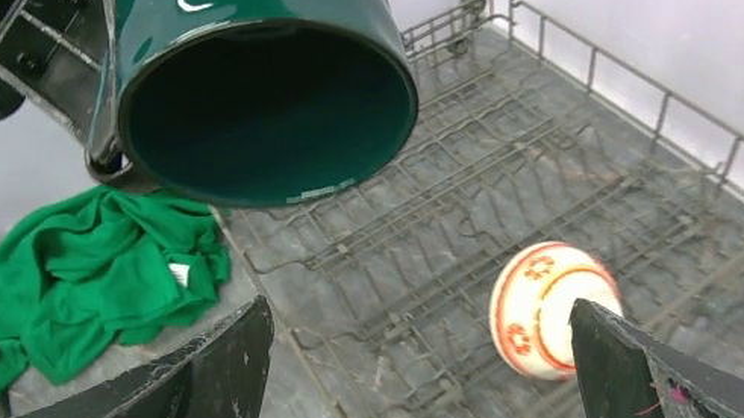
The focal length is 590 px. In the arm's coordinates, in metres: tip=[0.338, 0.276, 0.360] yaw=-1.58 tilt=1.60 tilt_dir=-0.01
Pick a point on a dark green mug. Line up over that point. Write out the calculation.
Dark green mug: at (258, 87)
Where the gripper would land: below the image
Gap right in the image ≈ -0.064 m
Gap up in the image ≈ 0.111 m
Image right, in the arm's axes = (cos(yaw), sin(yaw)) = (cos(-1.58), sin(-1.58)) = (-0.009, -1.000)
Image up, in the arm's axes = (-sin(yaw), cos(yaw)) = (1.000, -0.009)
Move = gap right × image right + gap up × image up = -0.064 × (-0.009, -1.000) + 0.111 × (1.000, -0.009) = (0.112, 0.063) m
Target = tip + move = (0.338, 0.276) + (0.112, 0.063) = (0.450, 0.339) m
Length of the move = √(0.112² + 0.063²) = 0.129 m
Already lined up (within 0.02 m)? 0.129 ≥ 0.02, so no
